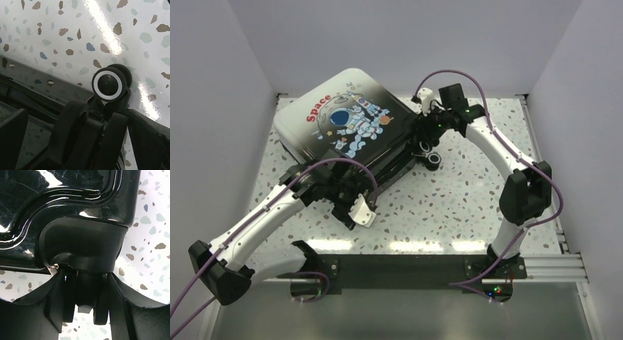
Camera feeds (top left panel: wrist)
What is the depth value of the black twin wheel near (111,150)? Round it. 13 centimetres
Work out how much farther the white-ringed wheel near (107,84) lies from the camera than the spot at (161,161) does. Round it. 18 centimetres
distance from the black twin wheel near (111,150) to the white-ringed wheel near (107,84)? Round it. 14 centimetres
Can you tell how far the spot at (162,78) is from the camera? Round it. 28 centimetres
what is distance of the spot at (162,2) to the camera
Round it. 25 centimetres
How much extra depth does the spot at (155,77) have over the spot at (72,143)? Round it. 15 centimetres
